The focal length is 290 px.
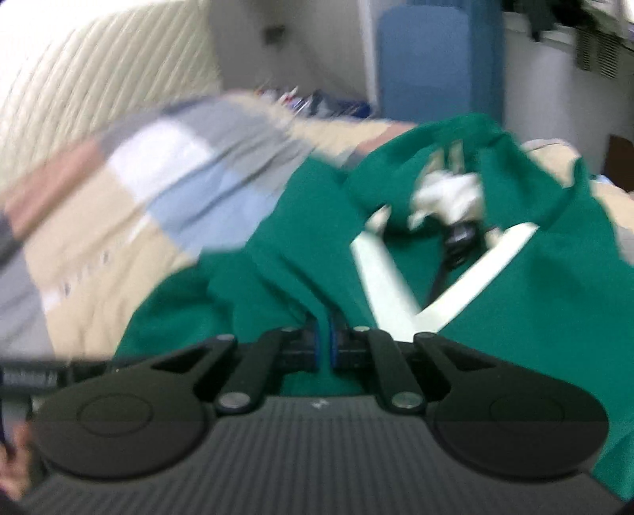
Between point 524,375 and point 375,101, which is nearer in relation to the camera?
point 524,375

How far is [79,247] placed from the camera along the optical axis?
357mm

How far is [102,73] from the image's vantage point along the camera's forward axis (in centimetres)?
53.5

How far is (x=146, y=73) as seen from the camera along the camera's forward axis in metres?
0.65

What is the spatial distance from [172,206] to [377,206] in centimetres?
33.3

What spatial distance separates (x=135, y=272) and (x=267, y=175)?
28.4 centimetres

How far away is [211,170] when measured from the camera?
495 millimetres

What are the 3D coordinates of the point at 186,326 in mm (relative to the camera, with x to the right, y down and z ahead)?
(-112, 66, 218)

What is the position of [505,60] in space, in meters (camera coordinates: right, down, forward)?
(1.170, -1.187, 1.326)

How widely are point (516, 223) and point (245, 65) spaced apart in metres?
1.20

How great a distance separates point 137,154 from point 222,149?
172mm

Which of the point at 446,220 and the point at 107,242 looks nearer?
the point at 446,220

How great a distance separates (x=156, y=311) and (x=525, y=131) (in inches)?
85.86

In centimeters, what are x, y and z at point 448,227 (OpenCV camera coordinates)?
(13.7, -2.0, 30.0)

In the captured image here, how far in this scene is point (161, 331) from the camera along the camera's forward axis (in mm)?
212

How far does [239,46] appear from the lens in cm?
97.4

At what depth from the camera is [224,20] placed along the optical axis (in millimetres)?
856

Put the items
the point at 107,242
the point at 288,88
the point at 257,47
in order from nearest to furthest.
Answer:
1. the point at 107,242
2. the point at 257,47
3. the point at 288,88

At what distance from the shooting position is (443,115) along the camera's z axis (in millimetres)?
1033

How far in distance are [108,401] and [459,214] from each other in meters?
0.33

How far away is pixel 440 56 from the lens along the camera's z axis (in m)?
0.91

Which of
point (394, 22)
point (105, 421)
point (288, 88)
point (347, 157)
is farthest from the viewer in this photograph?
point (288, 88)

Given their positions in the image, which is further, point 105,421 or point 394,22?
point 394,22
